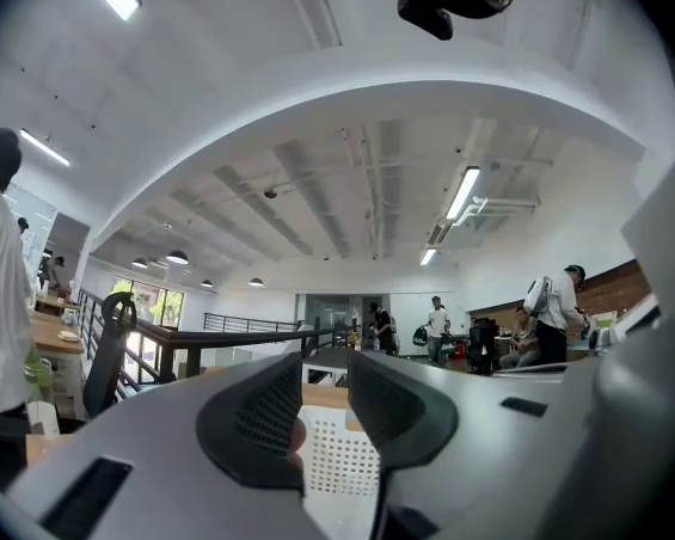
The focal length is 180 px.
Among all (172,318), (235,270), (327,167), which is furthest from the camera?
(235,270)

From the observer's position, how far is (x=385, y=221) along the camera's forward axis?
4.332 meters

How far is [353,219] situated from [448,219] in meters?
2.270

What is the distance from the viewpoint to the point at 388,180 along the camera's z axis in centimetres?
301.5

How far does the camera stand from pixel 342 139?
2.302 meters

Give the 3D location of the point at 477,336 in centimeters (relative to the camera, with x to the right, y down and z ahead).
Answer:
(261.0, 123.4, 283.6)

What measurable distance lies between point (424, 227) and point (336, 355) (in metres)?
3.937

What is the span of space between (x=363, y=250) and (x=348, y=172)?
11.823 feet

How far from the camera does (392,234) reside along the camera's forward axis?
496.8cm

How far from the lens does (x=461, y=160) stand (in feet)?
7.603

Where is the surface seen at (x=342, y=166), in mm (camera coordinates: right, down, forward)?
(101, -1755, 2809)

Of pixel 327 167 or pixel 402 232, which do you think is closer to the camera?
pixel 327 167

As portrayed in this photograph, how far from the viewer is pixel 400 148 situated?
7.645 ft

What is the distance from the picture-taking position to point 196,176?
1.100 metres

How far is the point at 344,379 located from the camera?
3.193 meters

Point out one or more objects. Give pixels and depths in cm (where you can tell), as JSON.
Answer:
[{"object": "white shirt", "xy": [1, 305]}, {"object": "counter", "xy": [321, 394], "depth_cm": 92.5}, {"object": "basket", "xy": [342, 454]}, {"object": "railing", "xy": [218, 336], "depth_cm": 86.5}]

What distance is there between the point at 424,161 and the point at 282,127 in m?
2.443
